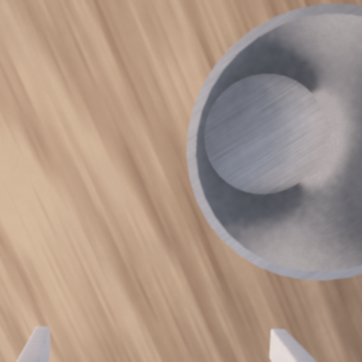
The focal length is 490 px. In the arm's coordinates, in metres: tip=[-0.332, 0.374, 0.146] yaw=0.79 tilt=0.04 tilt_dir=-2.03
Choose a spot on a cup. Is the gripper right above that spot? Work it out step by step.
Cup: at (317, 142)
Where the gripper would land: (149, 254)
Offset right in the picture ~ 0.077 m
Offset up in the picture ~ 0.056 m
Picture right, in the arm's axes = (cos(yaw), sin(yaw)) = (cos(0.79), sin(0.79)) = (0.704, 0.710)
Picture up, in the arm's axes = (-sin(yaw), cos(yaw)) = (-0.710, 0.704)
Move = offset right * picture right + offset up * picture up = 0.077 * (0.704, 0.710) + 0.056 * (-0.710, 0.704) = (0.014, 0.094) m
New position = tip + move = (-0.332, 0.374) + (0.014, 0.094) = (-0.318, 0.468) m
Distance to move = sqrt(0.014**2 + 0.094**2) = 0.095 m
Lined up (within 0.02 m)? 0.095 >= 0.02, so no
